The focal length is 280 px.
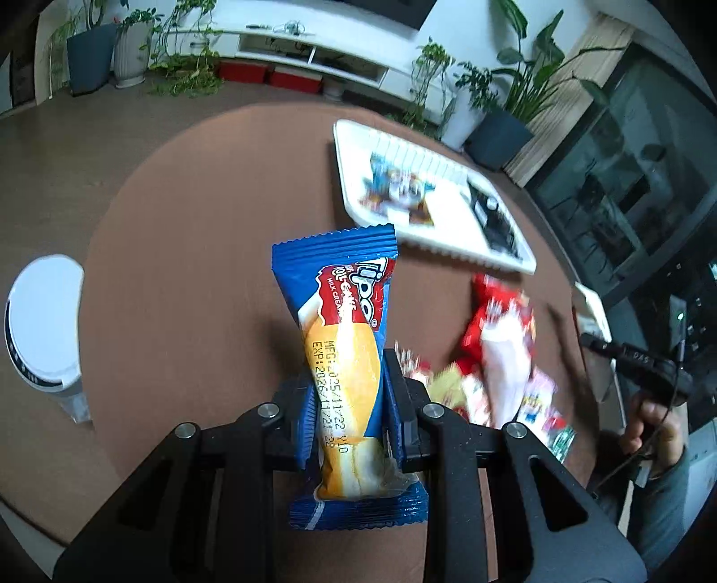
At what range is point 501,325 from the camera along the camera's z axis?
225 mm

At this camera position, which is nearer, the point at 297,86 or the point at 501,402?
the point at 501,402

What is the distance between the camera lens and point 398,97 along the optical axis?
171.4 centimetres

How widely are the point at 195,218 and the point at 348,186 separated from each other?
0.526 ft

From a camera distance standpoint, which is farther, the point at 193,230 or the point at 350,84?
the point at 350,84

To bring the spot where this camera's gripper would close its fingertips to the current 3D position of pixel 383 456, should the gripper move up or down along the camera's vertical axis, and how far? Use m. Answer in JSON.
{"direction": "down", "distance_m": 0.024}

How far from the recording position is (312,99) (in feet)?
5.366

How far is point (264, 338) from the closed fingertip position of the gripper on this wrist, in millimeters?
97

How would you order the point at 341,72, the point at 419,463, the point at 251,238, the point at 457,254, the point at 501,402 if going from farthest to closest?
the point at 341,72 → the point at 457,254 → the point at 251,238 → the point at 501,402 → the point at 419,463

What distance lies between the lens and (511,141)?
1.824 meters

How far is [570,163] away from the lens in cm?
195.8

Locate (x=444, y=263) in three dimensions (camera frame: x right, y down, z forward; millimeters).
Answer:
(114, -30, 320)

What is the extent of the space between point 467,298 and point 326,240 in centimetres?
23.5

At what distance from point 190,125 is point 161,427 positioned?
149.7cm

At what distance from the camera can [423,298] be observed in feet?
0.910

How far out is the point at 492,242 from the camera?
1.213 feet

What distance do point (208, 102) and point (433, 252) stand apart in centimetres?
171.4

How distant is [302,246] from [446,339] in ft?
0.633

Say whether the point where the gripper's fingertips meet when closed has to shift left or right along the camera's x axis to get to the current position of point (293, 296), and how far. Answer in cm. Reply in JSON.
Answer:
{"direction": "left", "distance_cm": 2.3}

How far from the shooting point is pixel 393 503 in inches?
3.12

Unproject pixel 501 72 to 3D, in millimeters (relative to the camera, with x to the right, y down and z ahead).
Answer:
(1290, -1832, 1548)

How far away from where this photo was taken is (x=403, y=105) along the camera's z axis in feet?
5.975

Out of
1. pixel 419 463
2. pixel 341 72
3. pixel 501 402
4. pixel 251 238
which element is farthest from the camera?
pixel 341 72

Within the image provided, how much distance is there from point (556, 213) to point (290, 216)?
3057 millimetres

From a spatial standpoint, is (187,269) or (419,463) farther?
(187,269)

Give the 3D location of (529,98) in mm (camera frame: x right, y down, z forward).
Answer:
(1470, -1551, 1507)

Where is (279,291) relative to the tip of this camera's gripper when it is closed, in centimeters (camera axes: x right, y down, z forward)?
(-5.9, -3.2, 9.8)
